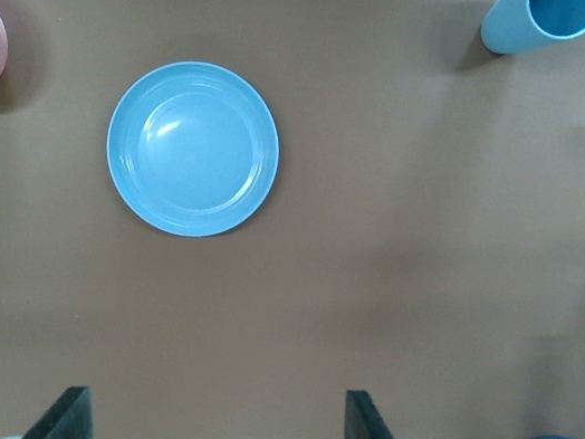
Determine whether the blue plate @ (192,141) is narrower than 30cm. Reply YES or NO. YES
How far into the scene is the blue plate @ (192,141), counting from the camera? Roughly 51.6cm.
